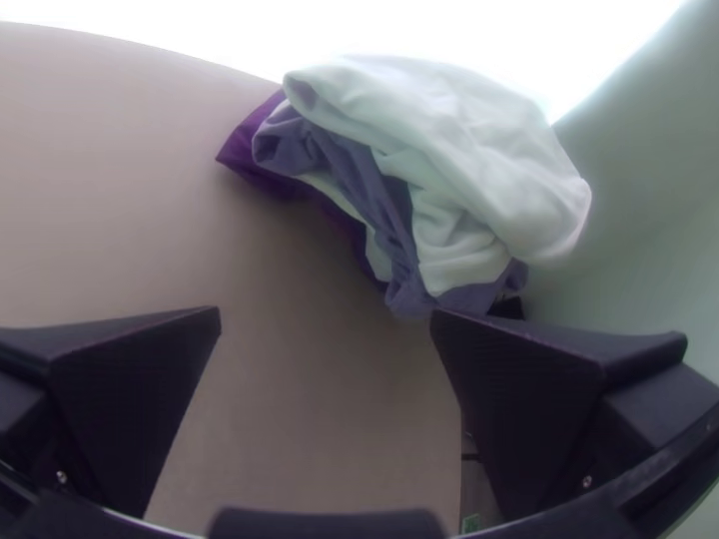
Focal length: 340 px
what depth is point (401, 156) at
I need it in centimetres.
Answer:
Close to 22.0 centimetres.
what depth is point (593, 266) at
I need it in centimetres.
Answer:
Close to 129.0 centimetres.
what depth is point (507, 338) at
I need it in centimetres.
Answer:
Close to 7.0 centimetres.
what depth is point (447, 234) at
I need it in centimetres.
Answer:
Close to 23.0 centimetres.
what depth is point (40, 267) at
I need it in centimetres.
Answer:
Close to 18.8 centimetres.
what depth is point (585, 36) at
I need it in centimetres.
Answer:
Close to 43.8 centimetres.
